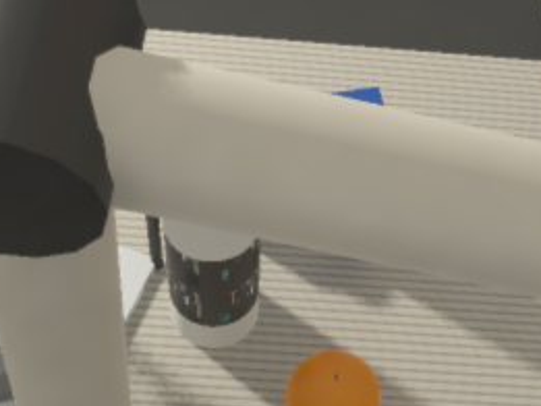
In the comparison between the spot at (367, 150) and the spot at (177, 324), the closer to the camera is the spot at (367, 150).
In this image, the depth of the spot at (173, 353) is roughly 1144 millimetres.
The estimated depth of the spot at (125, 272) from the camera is 1172 millimetres.
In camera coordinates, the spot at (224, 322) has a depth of 1108 millimetres.
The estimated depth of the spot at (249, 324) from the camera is 1142 millimetres.
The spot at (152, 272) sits 1181 millimetres from the camera.
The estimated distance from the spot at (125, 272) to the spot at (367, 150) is 687 millimetres.
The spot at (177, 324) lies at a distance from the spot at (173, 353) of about 25 millimetres.
